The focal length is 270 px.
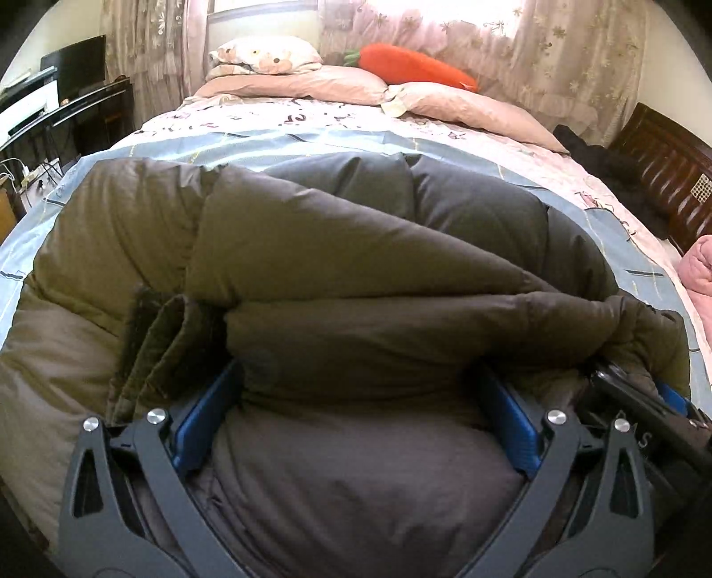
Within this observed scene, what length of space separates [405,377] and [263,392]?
53 mm

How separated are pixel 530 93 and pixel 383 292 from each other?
1353mm

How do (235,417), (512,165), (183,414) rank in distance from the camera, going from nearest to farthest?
(183,414), (235,417), (512,165)

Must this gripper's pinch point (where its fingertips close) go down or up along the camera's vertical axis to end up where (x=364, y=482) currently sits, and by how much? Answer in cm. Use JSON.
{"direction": "down", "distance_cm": 2.5}

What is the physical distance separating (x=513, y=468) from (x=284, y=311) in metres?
0.092

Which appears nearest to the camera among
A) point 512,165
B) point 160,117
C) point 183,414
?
point 183,414

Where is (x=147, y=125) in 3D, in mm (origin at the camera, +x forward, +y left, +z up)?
(506, 592, 452)

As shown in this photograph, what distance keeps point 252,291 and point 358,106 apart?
0.787 meters

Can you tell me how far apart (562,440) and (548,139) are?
1077 mm

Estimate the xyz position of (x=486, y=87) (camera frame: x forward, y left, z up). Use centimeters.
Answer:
(84.7, -56.1, 84.1)

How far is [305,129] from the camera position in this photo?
0.391 metres

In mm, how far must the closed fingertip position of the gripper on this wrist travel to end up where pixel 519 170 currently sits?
546

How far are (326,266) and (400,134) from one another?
46.7 cm

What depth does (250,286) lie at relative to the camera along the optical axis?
0.086m

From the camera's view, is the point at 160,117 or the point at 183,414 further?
the point at 160,117

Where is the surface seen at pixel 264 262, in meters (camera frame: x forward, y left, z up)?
(0.085, 0.029, 0.007)

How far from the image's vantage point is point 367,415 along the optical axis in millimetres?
90

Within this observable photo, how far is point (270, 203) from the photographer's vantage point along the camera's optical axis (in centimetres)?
8.7

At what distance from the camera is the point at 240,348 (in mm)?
88

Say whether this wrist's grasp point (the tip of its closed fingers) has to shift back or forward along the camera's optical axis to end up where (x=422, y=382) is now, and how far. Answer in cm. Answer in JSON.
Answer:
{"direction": "back", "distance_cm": 3.8}

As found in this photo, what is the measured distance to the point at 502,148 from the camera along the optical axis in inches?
22.43

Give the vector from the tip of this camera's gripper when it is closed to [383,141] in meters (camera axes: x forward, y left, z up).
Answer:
(0.278, -0.047, 0.270)

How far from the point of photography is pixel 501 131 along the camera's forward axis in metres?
0.668

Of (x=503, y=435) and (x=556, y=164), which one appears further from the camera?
(x=556, y=164)

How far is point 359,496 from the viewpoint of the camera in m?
0.064

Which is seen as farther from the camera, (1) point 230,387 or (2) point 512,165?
(2) point 512,165

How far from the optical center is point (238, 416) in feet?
0.284
